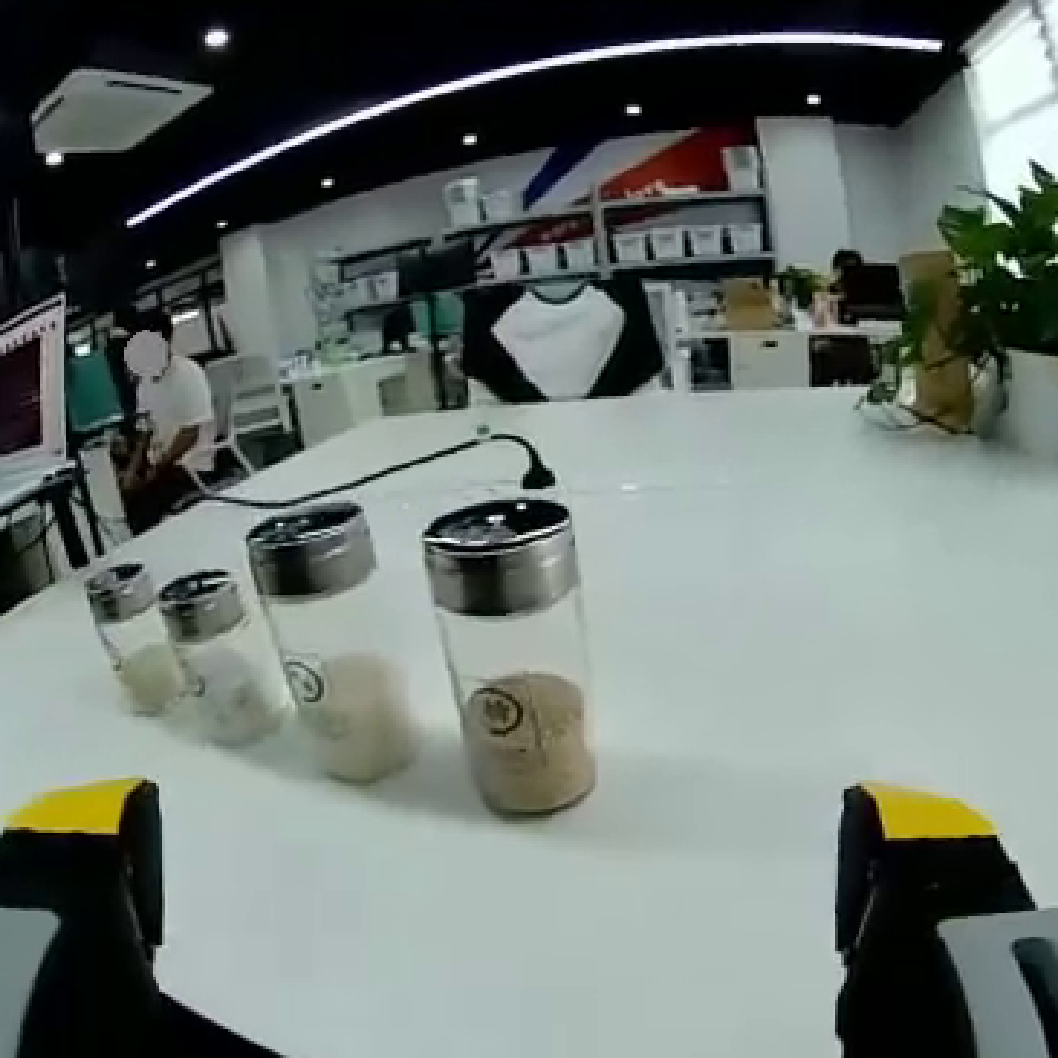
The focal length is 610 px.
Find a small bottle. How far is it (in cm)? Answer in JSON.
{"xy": [501, 556], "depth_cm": 19.6}
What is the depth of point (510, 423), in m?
1.09
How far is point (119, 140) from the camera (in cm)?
252.6
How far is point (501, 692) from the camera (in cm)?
21.1
